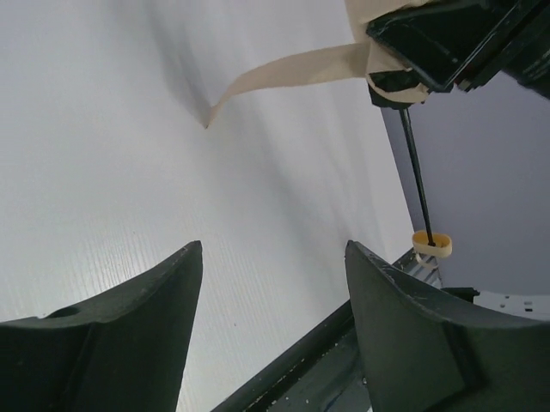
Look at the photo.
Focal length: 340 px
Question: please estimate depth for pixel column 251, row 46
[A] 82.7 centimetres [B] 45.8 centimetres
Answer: [B] 45.8 centimetres

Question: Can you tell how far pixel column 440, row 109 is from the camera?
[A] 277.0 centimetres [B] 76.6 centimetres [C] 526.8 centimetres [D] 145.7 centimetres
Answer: [B] 76.6 centimetres

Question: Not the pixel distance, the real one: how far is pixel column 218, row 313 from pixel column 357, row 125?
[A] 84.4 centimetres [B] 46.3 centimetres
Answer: [B] 46.3 centimetres

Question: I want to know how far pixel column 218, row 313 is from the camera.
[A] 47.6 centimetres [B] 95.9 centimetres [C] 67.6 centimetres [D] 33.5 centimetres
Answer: [D] 33.5 centimetres

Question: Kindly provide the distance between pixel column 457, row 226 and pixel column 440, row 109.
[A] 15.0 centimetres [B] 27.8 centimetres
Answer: [B] 27.8 centimetres

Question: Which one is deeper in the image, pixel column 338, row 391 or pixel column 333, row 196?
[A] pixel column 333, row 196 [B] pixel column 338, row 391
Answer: [A] pixel column 333, row 196

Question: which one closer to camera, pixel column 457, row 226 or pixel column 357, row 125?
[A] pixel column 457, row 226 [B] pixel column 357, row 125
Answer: [B] pixel column 357, row 125

